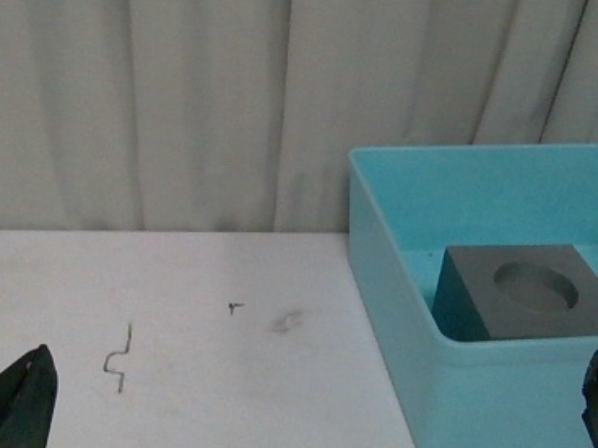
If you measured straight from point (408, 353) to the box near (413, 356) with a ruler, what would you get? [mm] ~12 mm
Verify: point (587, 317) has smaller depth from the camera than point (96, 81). yes
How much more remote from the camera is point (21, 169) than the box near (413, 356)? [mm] ~154 mm
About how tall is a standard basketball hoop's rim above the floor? It's about 3.05 metres, or 10 feet, above the floor.
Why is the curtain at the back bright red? The curtain isn't red; it's a pale greyish off-white.
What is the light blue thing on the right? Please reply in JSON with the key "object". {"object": "open bin"}
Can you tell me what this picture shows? A light blue open bin holding a dark grey block with a round recess sits on a white surface with a few dark marks, in front of a pale curtain, with dark gripper tips at the edges.
